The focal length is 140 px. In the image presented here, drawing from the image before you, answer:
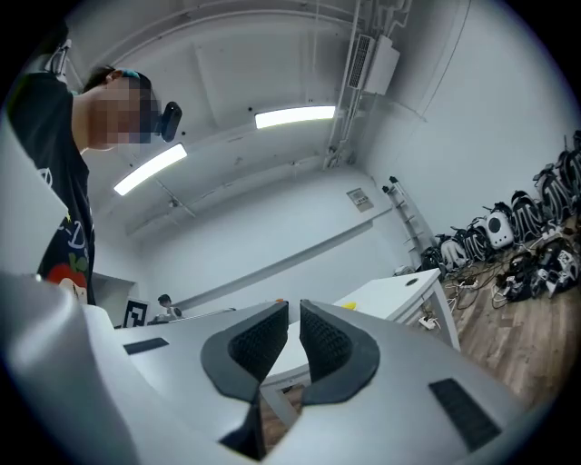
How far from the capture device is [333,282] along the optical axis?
2211mm

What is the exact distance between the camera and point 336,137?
262.4 cm

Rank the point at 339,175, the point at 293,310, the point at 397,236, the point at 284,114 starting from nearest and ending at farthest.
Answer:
the point at 284,114 < the point at 293,310 < the point at 397,236 < the point at 339,175

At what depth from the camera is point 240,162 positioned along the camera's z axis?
91.73 inches

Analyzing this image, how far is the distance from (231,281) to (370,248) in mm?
2633

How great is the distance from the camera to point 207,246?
2333 mm

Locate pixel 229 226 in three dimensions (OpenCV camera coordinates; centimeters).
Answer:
(-117.7, -10.9, 248.8)

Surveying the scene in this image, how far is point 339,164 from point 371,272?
2.629 meters

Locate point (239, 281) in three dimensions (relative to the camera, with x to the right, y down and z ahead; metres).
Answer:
(-0.882, 0.850, 2.187)

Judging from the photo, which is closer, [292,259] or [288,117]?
[288,117]

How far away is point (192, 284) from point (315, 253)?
7.552 ft

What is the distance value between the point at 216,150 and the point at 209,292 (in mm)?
2437

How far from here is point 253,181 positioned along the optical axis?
2.615 metres

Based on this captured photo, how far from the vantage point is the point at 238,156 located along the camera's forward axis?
2.220 m

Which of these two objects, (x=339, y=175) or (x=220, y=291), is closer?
(x=220, y=291)

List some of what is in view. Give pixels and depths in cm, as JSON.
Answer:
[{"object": "table", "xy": [399, 292], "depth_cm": 46.2}]

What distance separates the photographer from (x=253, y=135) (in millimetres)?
2005

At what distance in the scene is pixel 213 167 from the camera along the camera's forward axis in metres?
2.166
